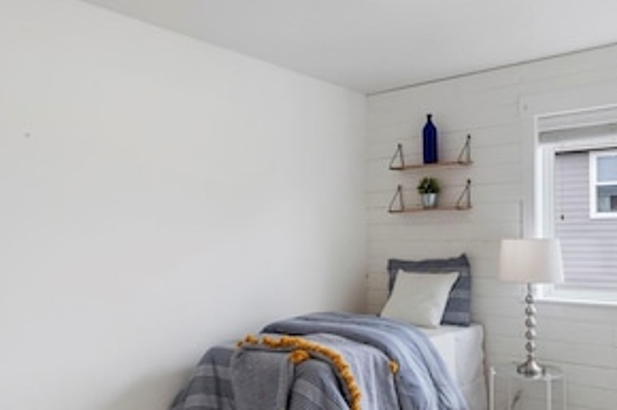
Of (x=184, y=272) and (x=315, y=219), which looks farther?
(x=315, y=219)

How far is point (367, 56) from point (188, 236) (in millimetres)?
1574

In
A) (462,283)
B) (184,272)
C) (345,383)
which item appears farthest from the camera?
(462,283)

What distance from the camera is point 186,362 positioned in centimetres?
343

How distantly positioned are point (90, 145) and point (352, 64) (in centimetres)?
181

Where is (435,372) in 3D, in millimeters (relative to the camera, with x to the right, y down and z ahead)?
(700, 928, 3363)

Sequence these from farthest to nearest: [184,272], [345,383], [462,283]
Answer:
1. [462,283]
2. [184,272]
3. [345,383]

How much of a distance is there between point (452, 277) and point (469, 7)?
5.82ft

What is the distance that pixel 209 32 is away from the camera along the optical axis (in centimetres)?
353

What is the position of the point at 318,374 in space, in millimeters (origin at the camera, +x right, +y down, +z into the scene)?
(47, 776, 2788)

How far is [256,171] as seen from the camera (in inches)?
156

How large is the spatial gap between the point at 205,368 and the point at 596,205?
256 cm

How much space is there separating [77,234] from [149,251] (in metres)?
0.42

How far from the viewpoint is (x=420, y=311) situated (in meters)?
4.01

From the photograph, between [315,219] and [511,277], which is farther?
[315,219]

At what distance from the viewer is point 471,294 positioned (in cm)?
417

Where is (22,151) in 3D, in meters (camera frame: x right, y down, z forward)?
(-1.28, -0.23, 2.85)

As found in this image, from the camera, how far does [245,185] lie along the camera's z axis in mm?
3897

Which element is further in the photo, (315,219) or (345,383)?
(315,219)

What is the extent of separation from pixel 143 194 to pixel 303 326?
44.7 inches

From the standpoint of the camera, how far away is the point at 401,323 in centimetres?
370

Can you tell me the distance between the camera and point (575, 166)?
393cm

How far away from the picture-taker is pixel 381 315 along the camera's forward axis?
13.9ft
